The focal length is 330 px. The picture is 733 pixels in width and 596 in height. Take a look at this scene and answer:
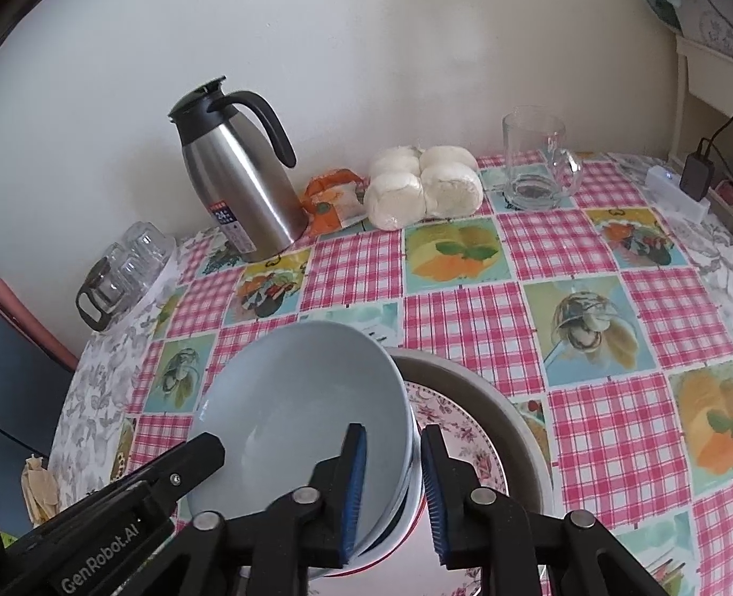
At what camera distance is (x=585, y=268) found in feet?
0.96

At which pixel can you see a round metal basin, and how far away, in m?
[512,414], 0.179 m

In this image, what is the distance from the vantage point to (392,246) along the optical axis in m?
0.40

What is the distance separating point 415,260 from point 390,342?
0.358 ft

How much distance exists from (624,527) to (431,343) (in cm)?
23.4

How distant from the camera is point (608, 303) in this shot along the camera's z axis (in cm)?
26.0

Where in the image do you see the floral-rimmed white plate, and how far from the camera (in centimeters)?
[459,440], 19.4 centimeters

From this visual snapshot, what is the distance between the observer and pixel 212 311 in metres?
0.43

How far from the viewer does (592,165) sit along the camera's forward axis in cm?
41.2

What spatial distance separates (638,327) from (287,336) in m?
0.30

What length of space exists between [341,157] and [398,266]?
30.3 centimetres

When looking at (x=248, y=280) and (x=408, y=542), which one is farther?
(x=248, y=280)

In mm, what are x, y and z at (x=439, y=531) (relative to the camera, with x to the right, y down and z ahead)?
(17, 56, 64)

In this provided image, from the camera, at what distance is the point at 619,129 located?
42.3 centimetres

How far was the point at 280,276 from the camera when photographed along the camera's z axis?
434 millimetres

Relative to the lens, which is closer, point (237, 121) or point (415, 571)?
point (415, 571)

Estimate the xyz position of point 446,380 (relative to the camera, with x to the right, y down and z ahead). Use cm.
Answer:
(5.4, 5.5, 21.0)

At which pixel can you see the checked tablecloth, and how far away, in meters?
(463, 312), 0.307 meters

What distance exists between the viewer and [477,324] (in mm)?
293

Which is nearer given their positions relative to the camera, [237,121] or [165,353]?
[237,121]
